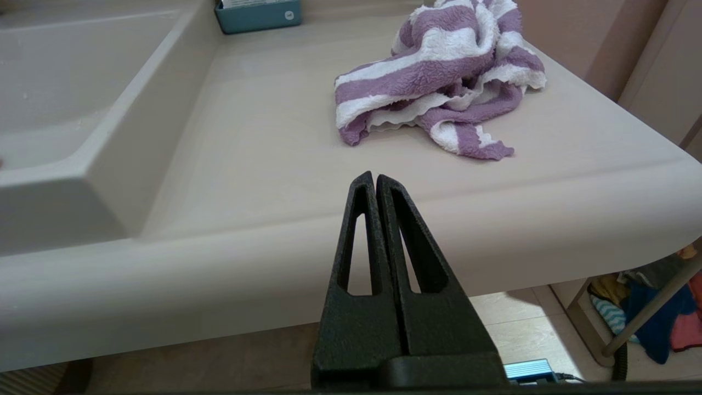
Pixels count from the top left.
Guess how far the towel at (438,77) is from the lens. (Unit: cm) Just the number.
26.3
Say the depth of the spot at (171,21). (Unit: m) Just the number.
0.397
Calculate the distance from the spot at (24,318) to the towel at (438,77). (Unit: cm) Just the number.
31.0
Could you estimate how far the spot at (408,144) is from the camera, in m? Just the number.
0.274
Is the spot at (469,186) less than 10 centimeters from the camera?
No
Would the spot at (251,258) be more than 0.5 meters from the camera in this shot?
No
